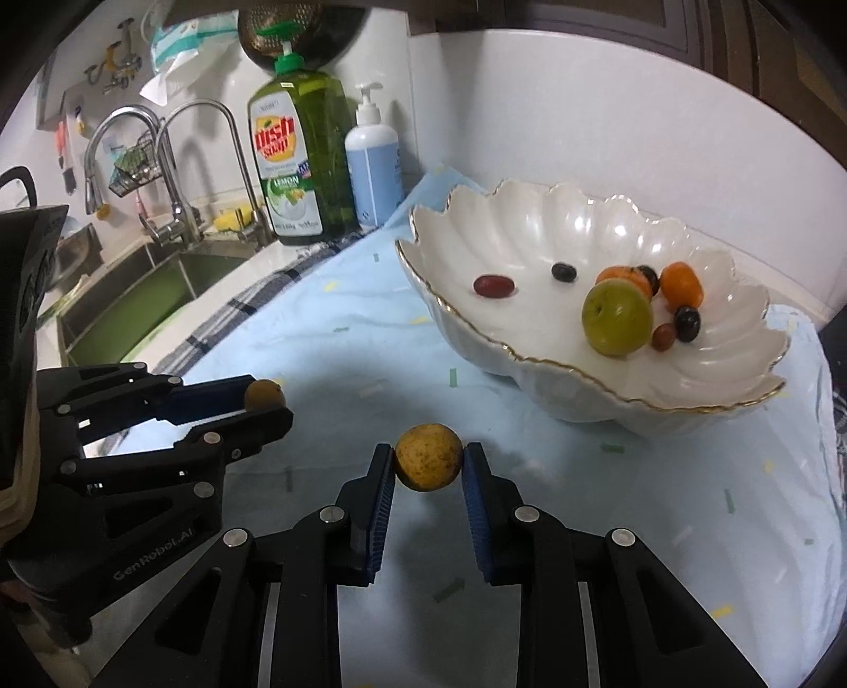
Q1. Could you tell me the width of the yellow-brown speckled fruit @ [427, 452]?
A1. It measures about 2.3 cm.

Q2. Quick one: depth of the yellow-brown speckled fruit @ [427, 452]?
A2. Roughly 11.0 cm.

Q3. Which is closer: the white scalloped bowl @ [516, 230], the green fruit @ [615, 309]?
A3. the green fruit

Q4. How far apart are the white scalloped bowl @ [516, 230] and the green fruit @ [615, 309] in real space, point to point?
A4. Just about 15.2 cm.

